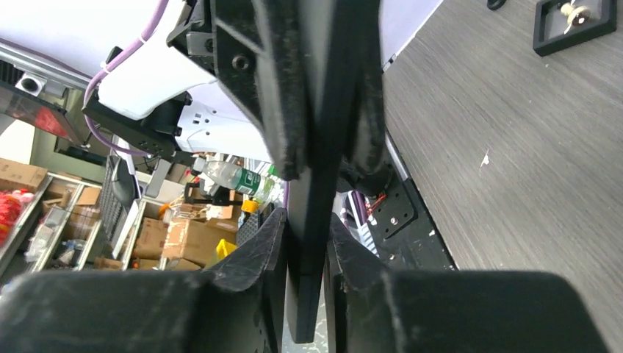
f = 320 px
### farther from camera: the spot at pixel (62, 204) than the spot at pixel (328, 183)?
Yes.

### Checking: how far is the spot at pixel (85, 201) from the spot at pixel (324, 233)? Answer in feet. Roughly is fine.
13 feet.

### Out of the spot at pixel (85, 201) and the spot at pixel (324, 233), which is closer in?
The spot at pixel (324, 233).

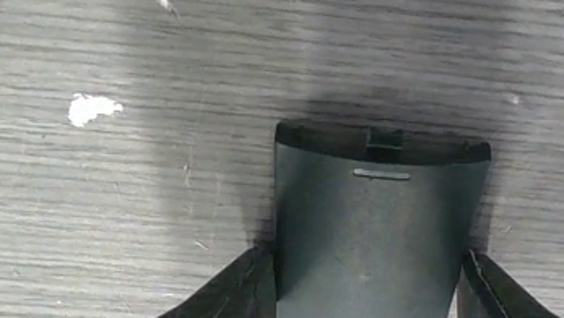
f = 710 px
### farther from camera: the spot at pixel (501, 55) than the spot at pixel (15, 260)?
No.

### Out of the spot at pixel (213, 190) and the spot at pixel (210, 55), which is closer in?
The spot at pixel (210, 55).

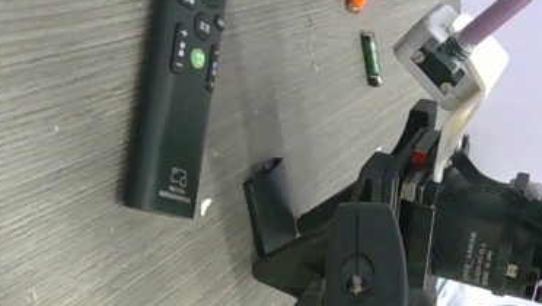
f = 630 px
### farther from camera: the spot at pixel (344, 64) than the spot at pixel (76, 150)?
Yes.

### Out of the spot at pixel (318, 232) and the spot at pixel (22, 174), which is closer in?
The spot at pixel (22, 174).

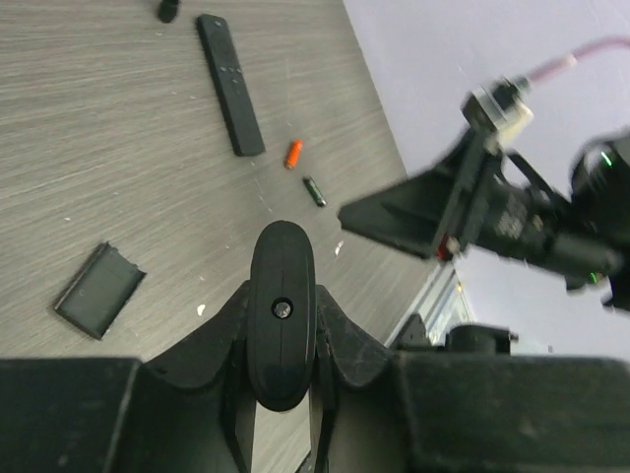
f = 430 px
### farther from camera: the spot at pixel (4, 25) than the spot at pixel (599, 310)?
No.

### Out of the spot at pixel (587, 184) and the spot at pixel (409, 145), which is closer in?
The spot at pixel (587, 184).

